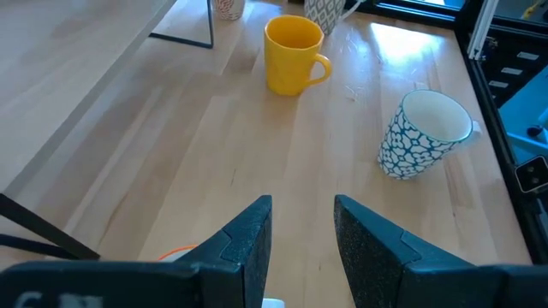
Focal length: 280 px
[request] If someone looks at this photo as it is, which side, right or left, should they search for the blue-patterned cream mug at pixel (x=432, y=125)?
[reply] right
[request] To avoid crossing, the arm entering from the image's left edge should take which object, the blue-patterned cream mug at pixel (x=432, y=125) or the yellow-patterned mug at pixel (x=294, y=34)?
[reply] the yellow-patterned mug
[request] If I nudge the handle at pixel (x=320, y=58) horizontally to increase its separation from the gripper, does it move left or right?
[reply] right
